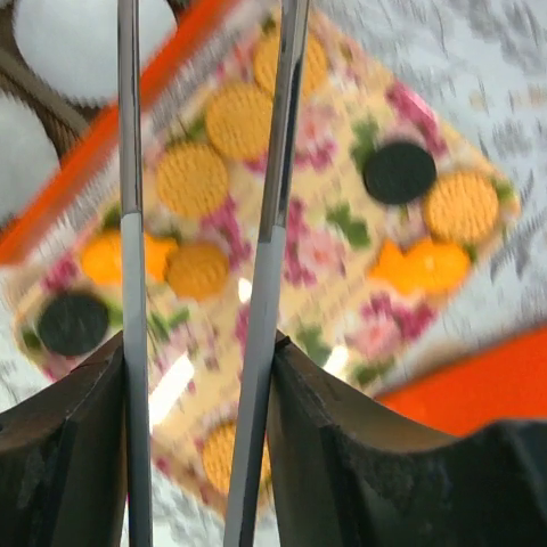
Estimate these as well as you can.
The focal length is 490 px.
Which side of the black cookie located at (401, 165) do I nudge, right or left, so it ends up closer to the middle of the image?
right

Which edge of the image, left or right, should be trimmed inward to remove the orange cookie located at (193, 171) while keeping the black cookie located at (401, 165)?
left

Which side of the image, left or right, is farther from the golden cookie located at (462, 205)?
left

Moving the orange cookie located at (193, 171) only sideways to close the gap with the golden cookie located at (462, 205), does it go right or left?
right

